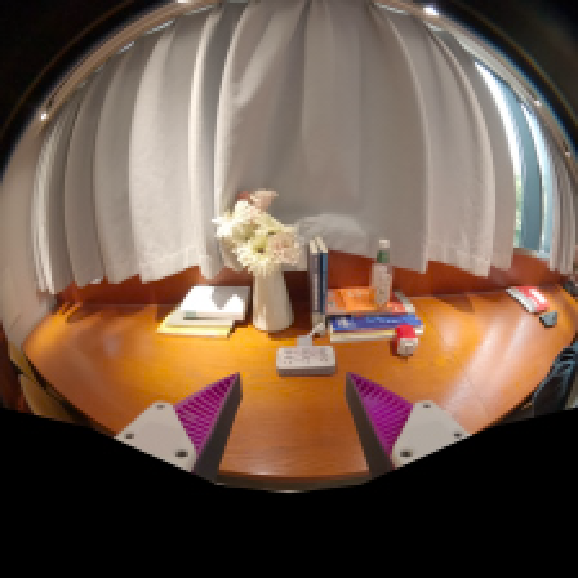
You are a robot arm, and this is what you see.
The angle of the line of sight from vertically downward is 63 deg.
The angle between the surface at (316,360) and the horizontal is 4 deg.
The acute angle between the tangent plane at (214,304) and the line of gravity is 80 deg.
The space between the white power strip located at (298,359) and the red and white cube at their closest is 169 mm.
